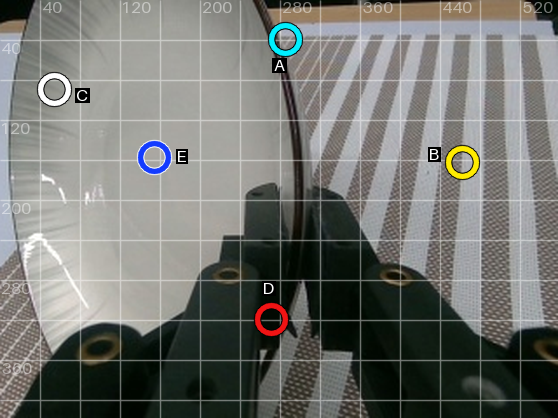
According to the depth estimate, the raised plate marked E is 16.4 centimeters from the camera.
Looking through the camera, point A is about 35.6 centimeters away.
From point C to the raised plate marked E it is 6.0 centimeters.
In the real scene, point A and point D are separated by 33.3 centimeters, point to point.
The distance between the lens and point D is 7.8 centimeters.
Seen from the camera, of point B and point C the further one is point B.
